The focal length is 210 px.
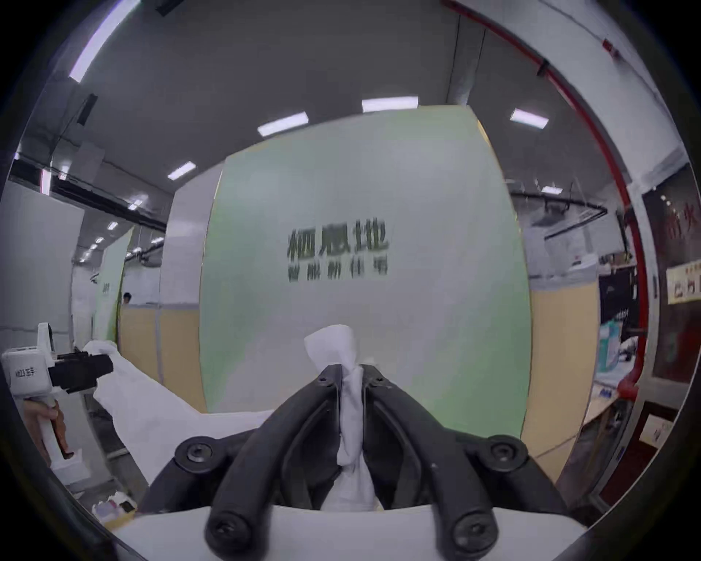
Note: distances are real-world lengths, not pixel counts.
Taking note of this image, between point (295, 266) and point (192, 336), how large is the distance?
57.0 cm

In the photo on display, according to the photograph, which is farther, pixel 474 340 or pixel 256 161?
pixel 256 161

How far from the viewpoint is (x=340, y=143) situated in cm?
66.6

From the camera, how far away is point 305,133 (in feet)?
2.330

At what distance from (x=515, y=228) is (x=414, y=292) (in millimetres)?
389

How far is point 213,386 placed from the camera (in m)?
0.626

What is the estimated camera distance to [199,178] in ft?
2.800

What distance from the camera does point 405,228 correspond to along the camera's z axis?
57.4 cm

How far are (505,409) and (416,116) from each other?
1061 mm

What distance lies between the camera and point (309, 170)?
67.5cm

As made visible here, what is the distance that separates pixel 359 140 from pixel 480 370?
854 millimetres

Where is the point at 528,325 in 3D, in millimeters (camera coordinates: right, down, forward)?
(520, 129, 450)

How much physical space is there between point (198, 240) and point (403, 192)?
87.2cm

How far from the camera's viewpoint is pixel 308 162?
68.1 cm

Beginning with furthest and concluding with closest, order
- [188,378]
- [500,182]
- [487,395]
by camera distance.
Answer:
[188,378] > [500,182] > [487,395]

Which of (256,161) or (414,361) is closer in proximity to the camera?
(414,361)

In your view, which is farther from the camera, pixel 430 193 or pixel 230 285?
pixel 230 285

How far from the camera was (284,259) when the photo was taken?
0.640 metres

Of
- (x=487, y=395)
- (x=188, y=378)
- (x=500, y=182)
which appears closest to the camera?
(x=487, y=395)

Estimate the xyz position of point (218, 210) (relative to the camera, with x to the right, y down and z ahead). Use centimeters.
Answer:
(-57.4, -30.5, 75.1)

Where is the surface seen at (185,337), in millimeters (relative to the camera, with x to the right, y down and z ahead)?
(-720, 246, 697)

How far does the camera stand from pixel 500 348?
0.463 m

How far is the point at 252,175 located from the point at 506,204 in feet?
3.135
